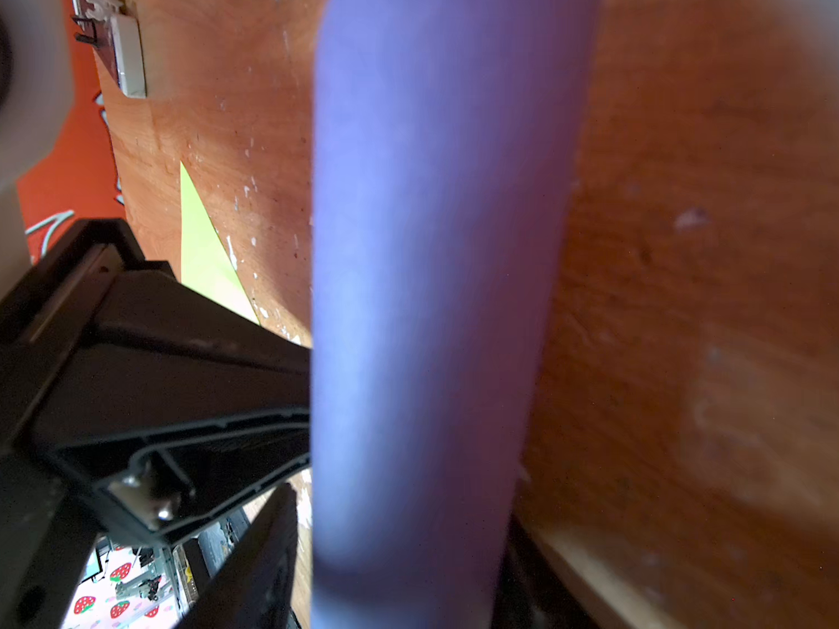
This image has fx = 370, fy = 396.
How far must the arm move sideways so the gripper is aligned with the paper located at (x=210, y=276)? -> 12.2 cm to the left
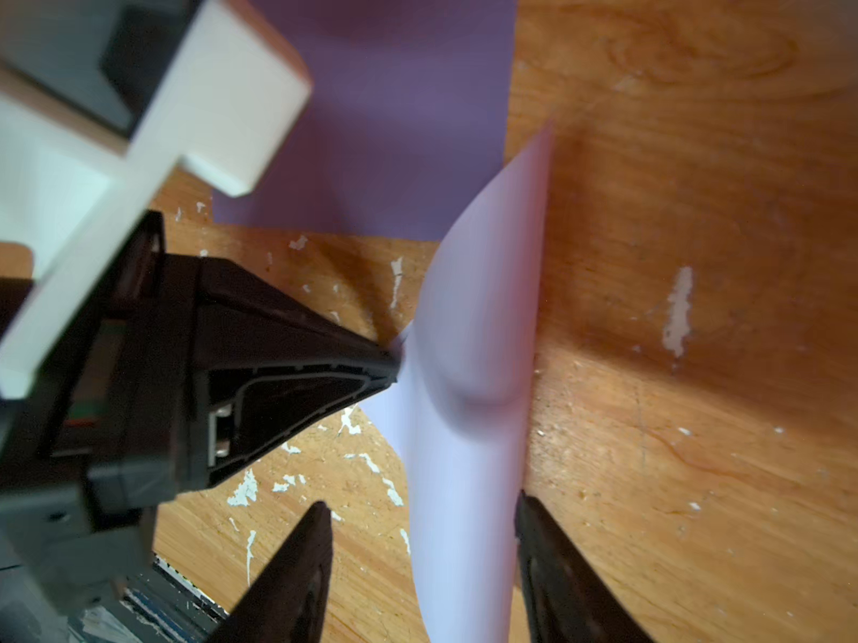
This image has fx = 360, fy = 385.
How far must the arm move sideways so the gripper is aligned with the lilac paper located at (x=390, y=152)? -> 1.5 cm to the left
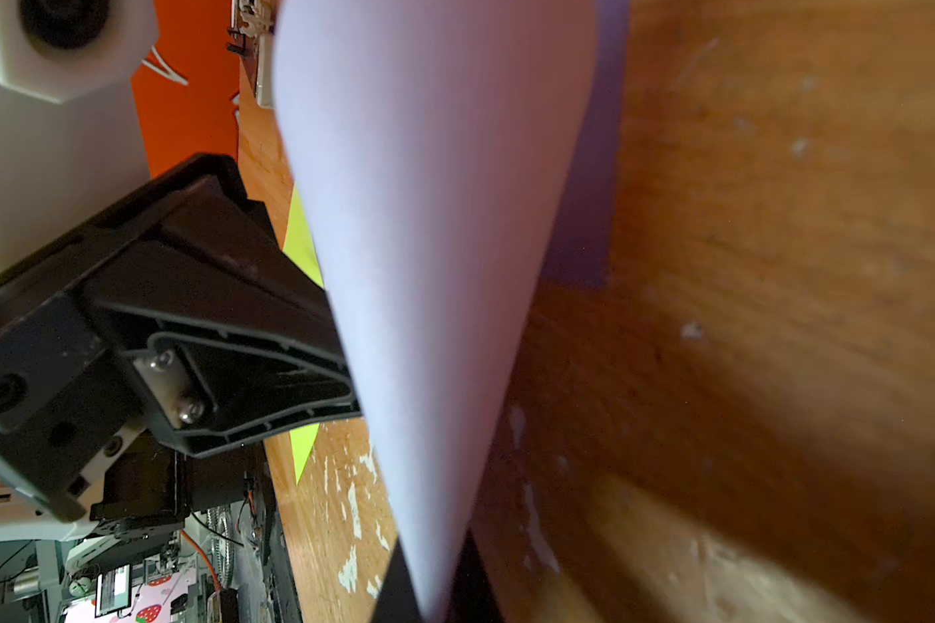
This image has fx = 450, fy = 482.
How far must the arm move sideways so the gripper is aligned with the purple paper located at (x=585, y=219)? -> 3.0 cm to the right
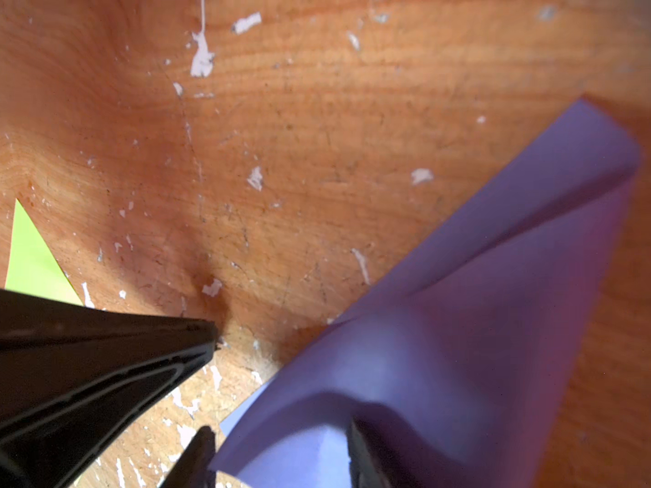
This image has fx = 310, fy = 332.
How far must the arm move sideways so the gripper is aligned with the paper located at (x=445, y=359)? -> 4.0 cm to the right
